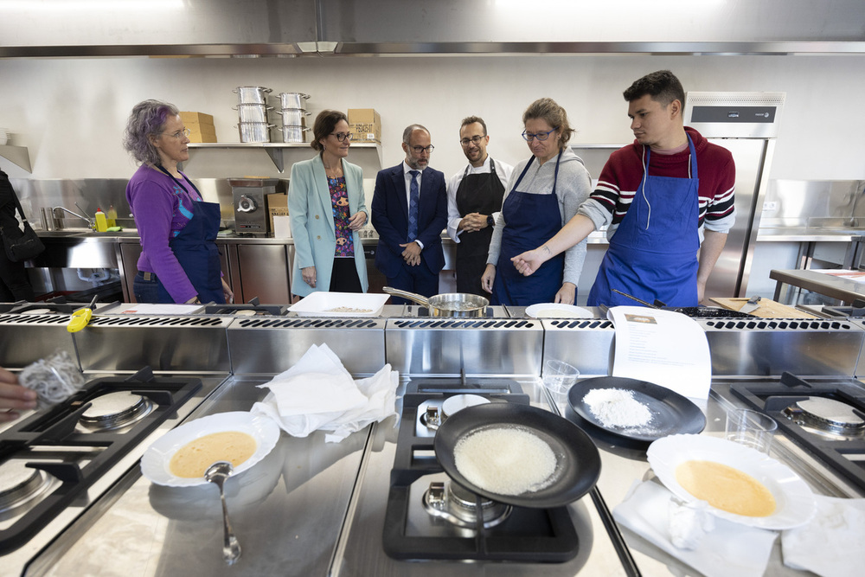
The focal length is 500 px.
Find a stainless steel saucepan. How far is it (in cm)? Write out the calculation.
Location: (445, 303)
Endpoints: (381, 289), (485, 308)
Size in pixels = √((485 - 381)² + (308 - 289)²) = 106 px
True size ≈ 29.0 cm
Depth = focal length × true size / size in pixels = 500 × 29.0 / 106 = 136.8 cm
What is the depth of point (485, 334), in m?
1.171
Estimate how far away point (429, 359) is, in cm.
119.3
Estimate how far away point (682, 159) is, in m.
1.748
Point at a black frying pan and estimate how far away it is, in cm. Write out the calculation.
Location: (541, 426)
Endpoints: (438, 427), (599, 472)
Size in pixels = √((599 - 438)² + (472 - 427)²) = 167 px
True size ≈ 27.9 cm
Depth = focal length × true size / size in pixels = 500 × 27.9 / 167 = 83.5 cm
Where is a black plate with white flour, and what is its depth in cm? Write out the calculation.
Location: (642, 394)
Endpoints: (567, 397), (704, 421)
Size in pixels = √((704 - 567)² + (421 - 397)²) = 139 px
True size ≈ 27.7 cm
Depth = focal length × true size / size in pixels = 500 × 27.7 / 139 = 99.6 cm
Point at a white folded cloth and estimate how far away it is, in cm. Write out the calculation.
Location: (328, 396)
Endpoints: (253, 405), (395, 394)
Size in pixels = √((395 - 253)² + (405 - 394)²) = 142 px
True size ≈ 29.2 cm
Depth = focal length × true size / size in pixels = 500 × 29.2 / 142 = 102.8 cm
